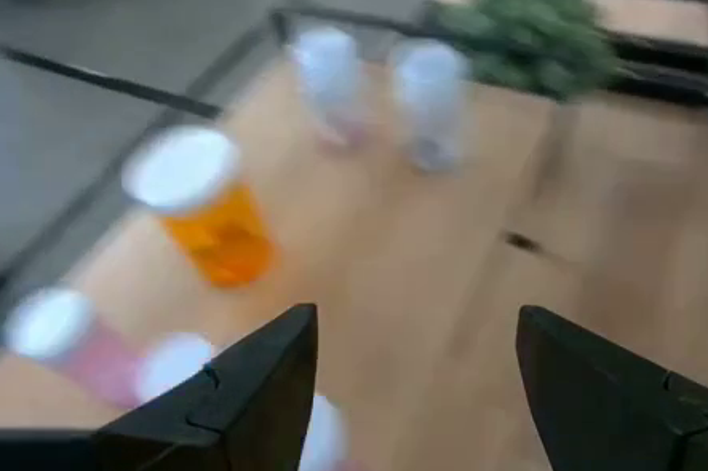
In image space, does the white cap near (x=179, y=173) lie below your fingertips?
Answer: No
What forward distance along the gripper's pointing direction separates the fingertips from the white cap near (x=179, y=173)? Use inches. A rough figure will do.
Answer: 4 inches
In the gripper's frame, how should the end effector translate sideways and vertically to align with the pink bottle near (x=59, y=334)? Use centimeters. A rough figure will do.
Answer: Left 12 centimeters / down 4 centimeters
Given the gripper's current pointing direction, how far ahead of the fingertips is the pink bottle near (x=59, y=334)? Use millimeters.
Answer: 62 millimeters
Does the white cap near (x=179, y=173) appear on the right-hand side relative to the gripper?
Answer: No
